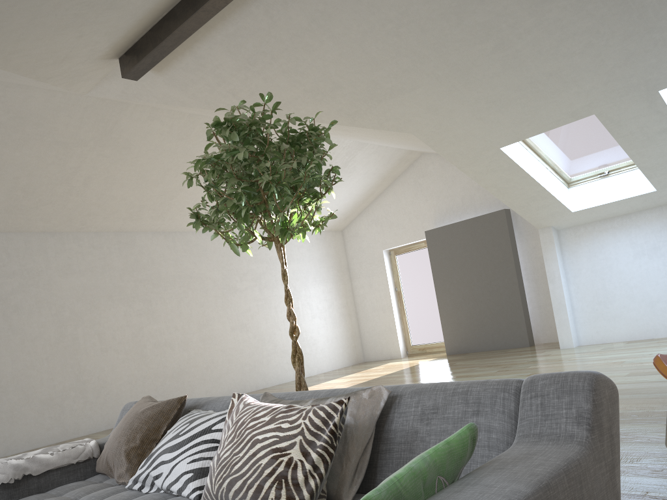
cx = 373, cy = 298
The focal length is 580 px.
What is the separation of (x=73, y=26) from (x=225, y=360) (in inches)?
240

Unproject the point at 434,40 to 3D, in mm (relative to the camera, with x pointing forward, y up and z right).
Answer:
(4878, 2177, 517)

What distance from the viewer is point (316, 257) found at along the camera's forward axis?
1139 centimetres

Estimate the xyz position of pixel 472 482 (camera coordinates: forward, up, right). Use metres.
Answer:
(1.19, -0.38, 0.20)

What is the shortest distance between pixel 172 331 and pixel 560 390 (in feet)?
27.1

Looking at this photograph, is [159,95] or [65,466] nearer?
[65,466]

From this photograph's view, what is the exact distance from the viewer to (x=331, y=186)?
2651 millimetres

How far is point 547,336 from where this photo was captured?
932cm

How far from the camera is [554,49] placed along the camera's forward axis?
4.88 meters

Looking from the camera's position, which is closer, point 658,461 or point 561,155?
point 658,461

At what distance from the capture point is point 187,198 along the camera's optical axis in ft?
27.9

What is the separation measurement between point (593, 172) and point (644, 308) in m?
1.90

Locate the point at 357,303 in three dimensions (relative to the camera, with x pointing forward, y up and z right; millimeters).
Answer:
(11956, -119, -322)

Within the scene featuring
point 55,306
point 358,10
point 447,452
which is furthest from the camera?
point 55,306

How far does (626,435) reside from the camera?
329 cm

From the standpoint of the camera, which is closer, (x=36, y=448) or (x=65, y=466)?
(x=65, y=466)

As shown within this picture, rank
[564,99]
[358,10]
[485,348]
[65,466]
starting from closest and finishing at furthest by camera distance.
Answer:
[65,466], [358,10], [564,99], [485,348]

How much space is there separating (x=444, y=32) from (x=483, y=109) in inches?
43.1

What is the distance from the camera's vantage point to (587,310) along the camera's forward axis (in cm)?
801

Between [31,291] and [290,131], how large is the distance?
6270 millimetres

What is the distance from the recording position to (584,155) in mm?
7017

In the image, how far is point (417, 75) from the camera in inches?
209

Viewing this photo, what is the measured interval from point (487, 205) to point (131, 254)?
5.73 m
